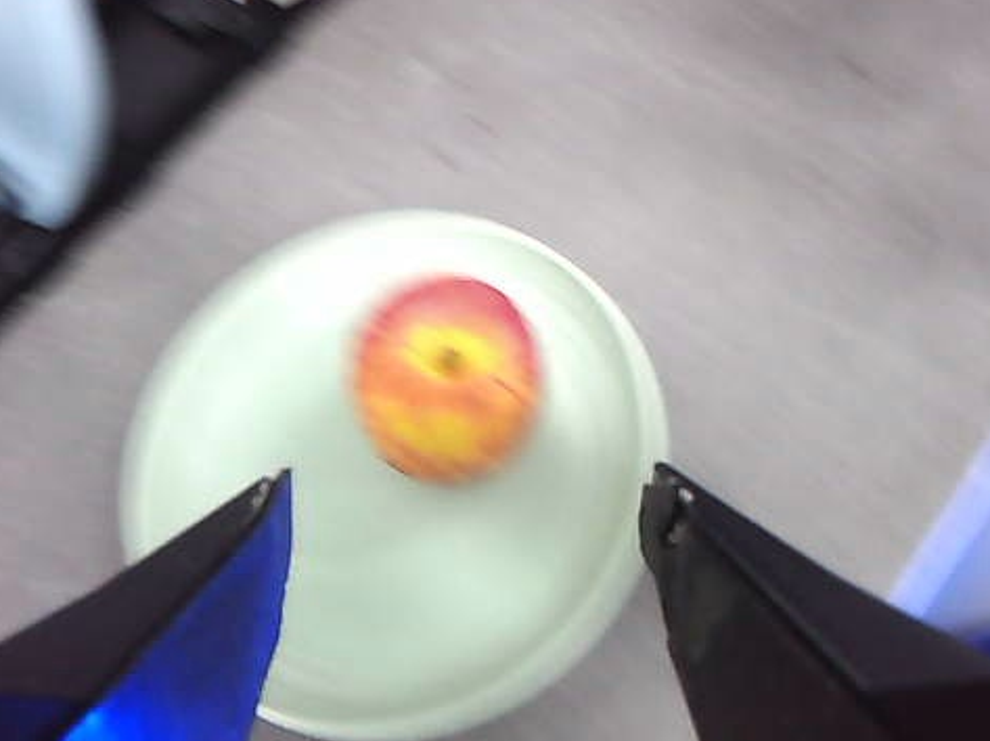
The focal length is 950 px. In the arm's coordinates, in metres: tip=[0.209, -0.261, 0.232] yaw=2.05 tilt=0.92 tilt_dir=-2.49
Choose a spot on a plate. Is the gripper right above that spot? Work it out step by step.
Plate: pixel (442, 603)
Going straight down, the gripper lands at: (613, 722)
Error right in the picture: about -0.058 m
Error up in the picture: about 0.040 m
Picture right, in the arm's axes = (cos(yaw), sin(yaw)) = (cos(2.05), sin(2.05)) = (-0.461, 0.887)
Picture up, in the arm's axes = (-sin(yaw), cos(yaw)) = (-0.887, -0.461)
Move = error right * picture right + error up * picture up = -0.058 * (-0.461, 0.887) + 0.040 * (-0.887, -0.461) = (-0.009, -0.070) m
New position = tip + move = (0.209, -0.261) + (-0.009, -0.070) = (0.200, -0.331) m
Length of the move = sqrt((-0.009)^2 + (-0.070)^2) = 0.071 m
Lined up (within 0.02 m)? 0.071 >= 0.02, so no
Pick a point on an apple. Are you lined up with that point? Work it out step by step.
Apple: pixel (446, 379)
Going straight down, the gripper lands at: (613, 722)
Error right in the picture: about -0.041 m
Error up in the picture: about 0.095 m
Picture right, in the arm's axes = (cos(yaw), sin(yaw)) = (cos(2.05), sin(2.05)) = (-0.461, 0.887)
Picture up, in the arm's axes = (-sin(yaw), cos(yaw)) = (-0.887, -0.461)
Move = error right * picture right + error up * picture up = -0.041 * (-0.461, 0.887) + 0.095 * (-0.887, -0.461) = (-0.065, -0.080) m
New position = tip + move = (0.209, -0.261) + (-0.065, -0.080) = (0.144, -0.341) m
Length of the move = sqrt((-0.065)^2 + (-0.080)^2) = 0.103 m
Lined up (within 0.02 m)? 0.103 >= 0.02, so no
